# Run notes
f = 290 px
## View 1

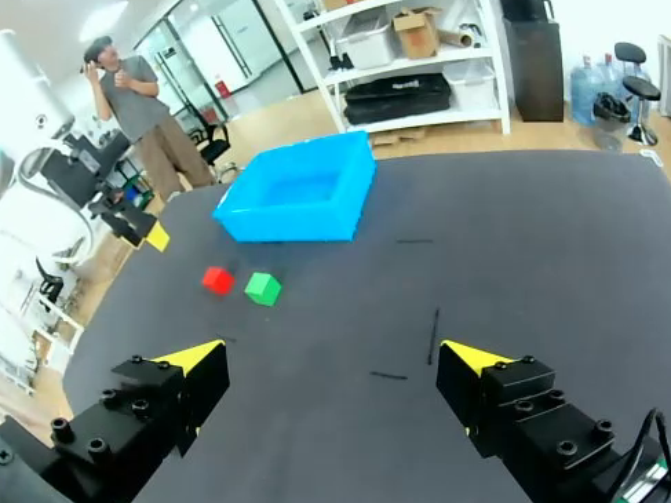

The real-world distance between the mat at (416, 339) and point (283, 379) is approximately 14.8 centimetres.
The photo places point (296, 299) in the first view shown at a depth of 35.8 centimetres.
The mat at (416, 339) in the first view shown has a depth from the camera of 26.6 centimetres.
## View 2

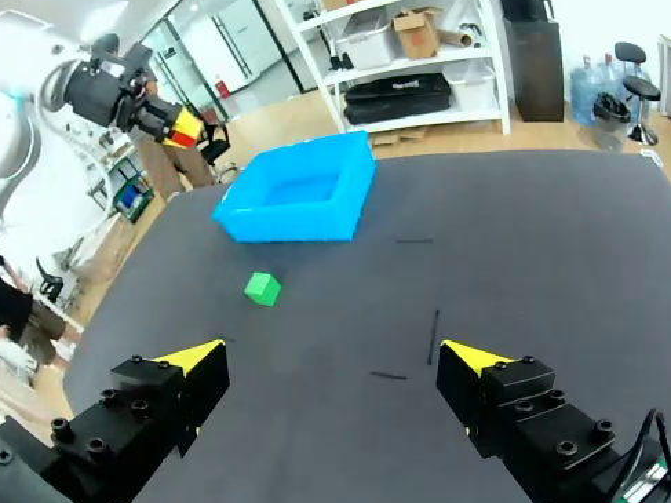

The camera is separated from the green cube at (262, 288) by 35.4 centimetres.
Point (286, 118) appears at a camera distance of 297.3 centimetres.
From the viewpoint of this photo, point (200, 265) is 49.7 centimetres away.
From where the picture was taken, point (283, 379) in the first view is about 29.2 centimetres away.
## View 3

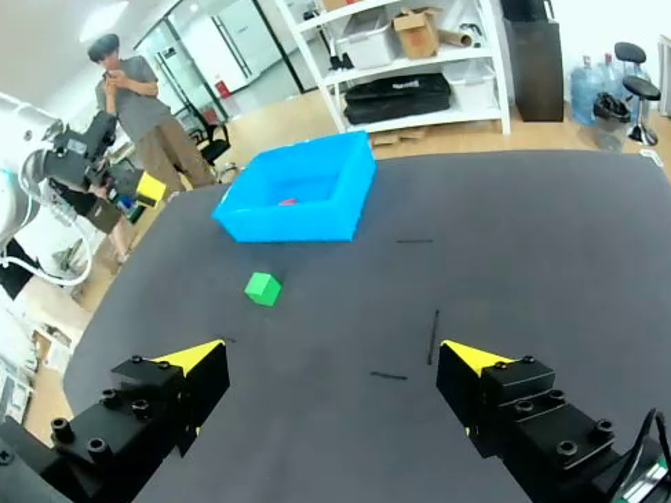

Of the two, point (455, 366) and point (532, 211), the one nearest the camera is point (455, 366).
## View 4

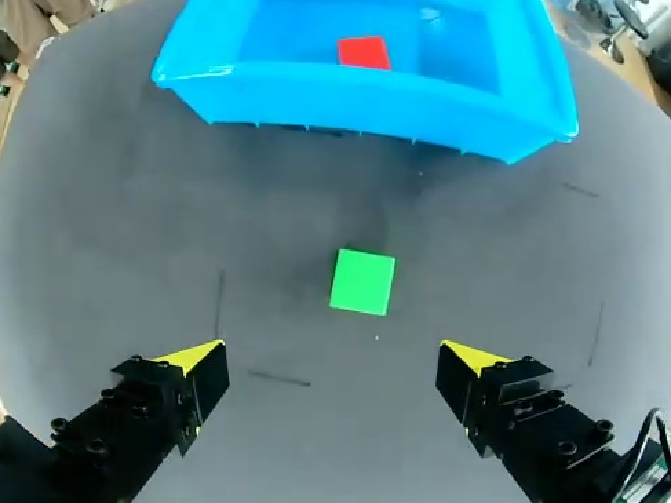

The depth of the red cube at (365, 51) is 14.5 centimetres.
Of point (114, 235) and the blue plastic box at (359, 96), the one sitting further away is point (114, 235).
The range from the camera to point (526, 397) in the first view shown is 6.2 centimetres.
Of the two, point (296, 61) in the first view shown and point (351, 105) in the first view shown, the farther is point (296, 61) in the first view shown.
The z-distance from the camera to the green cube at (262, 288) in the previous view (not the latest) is 35.4 centimetres.
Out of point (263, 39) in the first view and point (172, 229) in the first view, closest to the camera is point (172, 229) in the first view.
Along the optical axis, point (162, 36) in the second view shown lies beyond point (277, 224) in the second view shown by 221.2 centimetres.
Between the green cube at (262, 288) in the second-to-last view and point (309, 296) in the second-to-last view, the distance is 5.9 centimetres.
